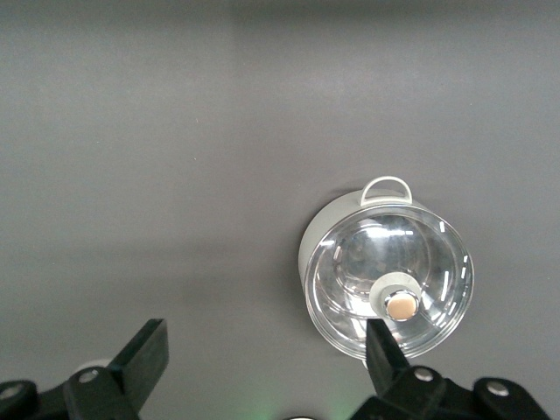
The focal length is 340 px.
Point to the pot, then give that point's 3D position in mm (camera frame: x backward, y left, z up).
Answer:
(388, 276), at (-448, -140, -86)

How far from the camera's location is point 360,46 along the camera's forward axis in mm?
532

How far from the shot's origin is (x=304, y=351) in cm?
65.0

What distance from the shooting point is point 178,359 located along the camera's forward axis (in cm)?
65.1

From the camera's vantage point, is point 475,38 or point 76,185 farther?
point 76,185

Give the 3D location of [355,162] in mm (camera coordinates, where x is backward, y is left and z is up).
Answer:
(-572, -124, 83)

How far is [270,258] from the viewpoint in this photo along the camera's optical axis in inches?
23.93

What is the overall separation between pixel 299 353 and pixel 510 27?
2.171ft

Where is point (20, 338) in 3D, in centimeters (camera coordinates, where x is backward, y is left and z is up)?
(-63.8, 49.8, -24.1)

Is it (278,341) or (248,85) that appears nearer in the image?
(248,85)

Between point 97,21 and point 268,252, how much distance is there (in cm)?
46.0

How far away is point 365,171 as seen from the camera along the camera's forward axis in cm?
57.5

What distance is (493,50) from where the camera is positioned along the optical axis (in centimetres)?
53.3

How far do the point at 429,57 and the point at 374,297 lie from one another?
38.8 centimetres

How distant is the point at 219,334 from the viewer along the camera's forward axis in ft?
2.100

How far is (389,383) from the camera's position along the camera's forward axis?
11.4 cm

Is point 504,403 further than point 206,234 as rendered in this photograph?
No

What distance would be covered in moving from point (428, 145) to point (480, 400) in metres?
0.535
